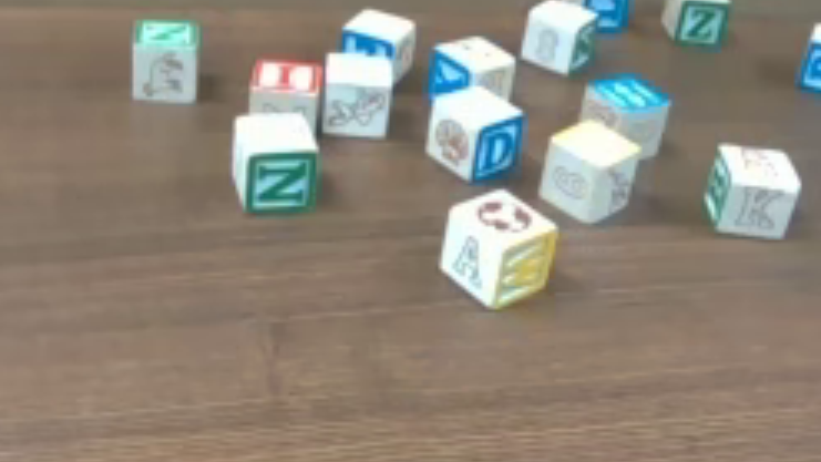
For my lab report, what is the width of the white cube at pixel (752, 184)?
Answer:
3.6 cm
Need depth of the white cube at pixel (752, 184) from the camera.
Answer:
45.7 cm
